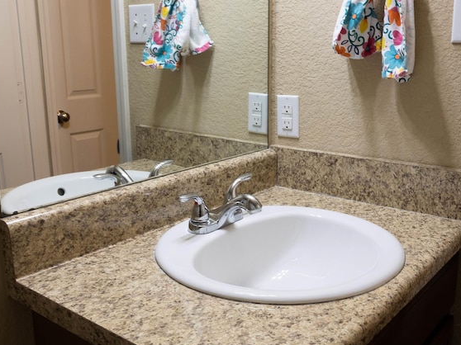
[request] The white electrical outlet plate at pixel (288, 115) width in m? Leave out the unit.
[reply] 0.06
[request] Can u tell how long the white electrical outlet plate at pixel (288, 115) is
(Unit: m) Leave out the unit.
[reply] 0.11
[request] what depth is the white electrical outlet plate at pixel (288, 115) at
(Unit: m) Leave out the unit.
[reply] 2.14
